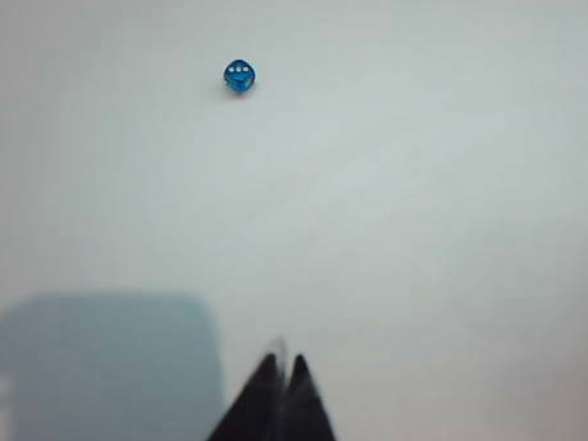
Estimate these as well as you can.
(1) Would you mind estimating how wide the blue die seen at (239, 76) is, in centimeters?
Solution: ~1.6cm
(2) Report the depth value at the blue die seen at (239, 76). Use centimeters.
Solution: ~28.0cm
